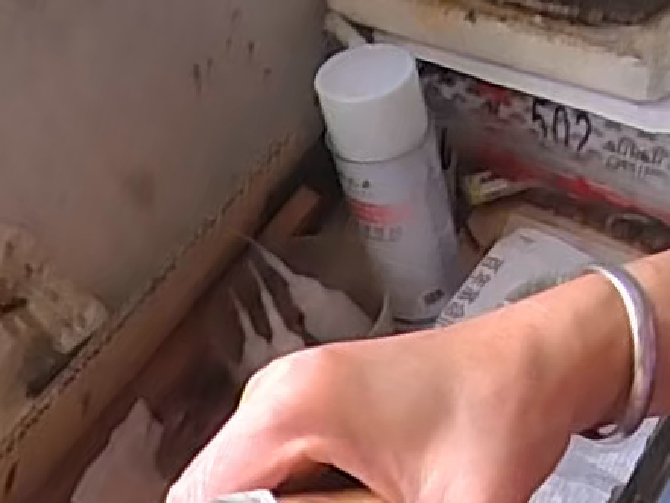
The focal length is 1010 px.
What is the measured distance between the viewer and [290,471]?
26.0 cm

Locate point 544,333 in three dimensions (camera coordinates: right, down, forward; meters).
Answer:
(0.062, 0.024, 0.292)

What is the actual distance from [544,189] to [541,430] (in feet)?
1.686

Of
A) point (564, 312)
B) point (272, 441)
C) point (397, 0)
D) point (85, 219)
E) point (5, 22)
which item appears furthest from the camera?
point (397, 0)

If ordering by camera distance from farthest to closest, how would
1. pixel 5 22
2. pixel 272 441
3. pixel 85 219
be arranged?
pixel 85 219
pixel 5 22
pixel 272 441

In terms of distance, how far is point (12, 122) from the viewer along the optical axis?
583mm

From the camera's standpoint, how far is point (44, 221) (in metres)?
0.611

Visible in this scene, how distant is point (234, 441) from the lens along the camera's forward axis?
0.862ft

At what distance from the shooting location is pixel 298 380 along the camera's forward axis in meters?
0.268

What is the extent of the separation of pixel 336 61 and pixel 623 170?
23.0 centimetres

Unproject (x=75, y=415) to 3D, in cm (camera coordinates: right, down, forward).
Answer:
(-13.8, 8.9, 57.0)

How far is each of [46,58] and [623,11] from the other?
14.33 inches

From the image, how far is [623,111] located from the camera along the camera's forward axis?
0.649 m

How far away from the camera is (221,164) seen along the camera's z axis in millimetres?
734

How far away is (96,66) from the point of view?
62.2cm

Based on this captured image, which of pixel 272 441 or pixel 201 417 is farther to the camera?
pixel 201 417

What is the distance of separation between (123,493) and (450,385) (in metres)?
0.401

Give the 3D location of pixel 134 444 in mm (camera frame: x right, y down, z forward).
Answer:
(-120, 118, 638)

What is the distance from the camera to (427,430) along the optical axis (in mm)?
267

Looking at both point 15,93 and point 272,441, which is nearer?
point 272,441

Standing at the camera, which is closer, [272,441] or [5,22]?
[272,441]

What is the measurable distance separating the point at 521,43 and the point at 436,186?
0.371 feet

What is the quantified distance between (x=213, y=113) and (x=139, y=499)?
0.259m
